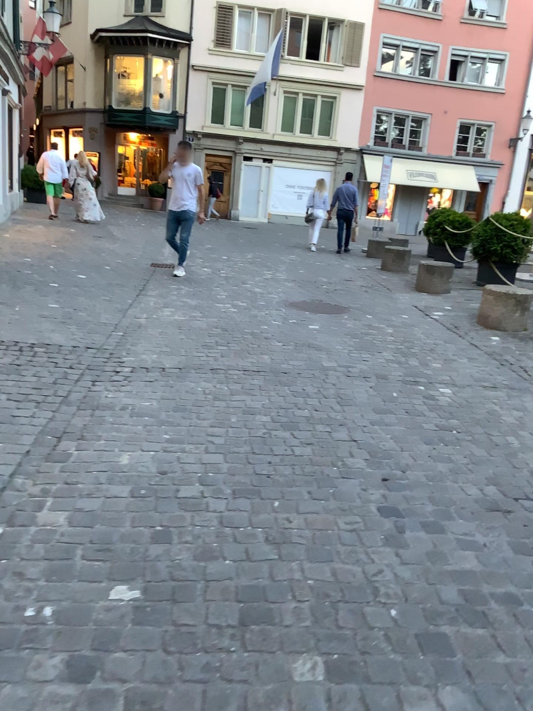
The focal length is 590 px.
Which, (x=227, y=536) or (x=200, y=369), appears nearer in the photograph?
(x=227, y=536)

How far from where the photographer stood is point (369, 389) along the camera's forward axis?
12.7 feet

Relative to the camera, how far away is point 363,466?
9.01 feet

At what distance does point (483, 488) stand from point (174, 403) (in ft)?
5.59

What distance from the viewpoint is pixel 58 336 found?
175 inches

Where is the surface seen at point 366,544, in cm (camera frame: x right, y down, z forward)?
(37, 71, 212)

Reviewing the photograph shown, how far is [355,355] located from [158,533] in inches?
111

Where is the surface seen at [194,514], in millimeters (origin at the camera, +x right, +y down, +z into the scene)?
(-272, 635, 2240)

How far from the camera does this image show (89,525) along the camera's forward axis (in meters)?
2.12

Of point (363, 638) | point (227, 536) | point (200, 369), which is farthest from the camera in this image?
point (200, 369)

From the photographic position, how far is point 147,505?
2271 millimetres

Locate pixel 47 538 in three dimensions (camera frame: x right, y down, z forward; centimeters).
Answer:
(-76, 67, 204)

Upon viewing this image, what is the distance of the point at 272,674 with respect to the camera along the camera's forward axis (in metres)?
1.52

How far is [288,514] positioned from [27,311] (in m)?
3.48

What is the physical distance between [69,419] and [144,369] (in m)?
0.93

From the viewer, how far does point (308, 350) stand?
465 centimetres

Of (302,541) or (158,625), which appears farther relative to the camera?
(302,541)

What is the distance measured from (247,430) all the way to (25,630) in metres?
1.58

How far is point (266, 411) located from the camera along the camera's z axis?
3334 mm

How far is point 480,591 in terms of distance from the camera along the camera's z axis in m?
1.92

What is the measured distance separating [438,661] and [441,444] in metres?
1.59

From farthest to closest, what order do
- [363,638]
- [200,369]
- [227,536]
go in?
[200,369] > [227,536] > [363,638]

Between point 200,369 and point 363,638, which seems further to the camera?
point 200,369
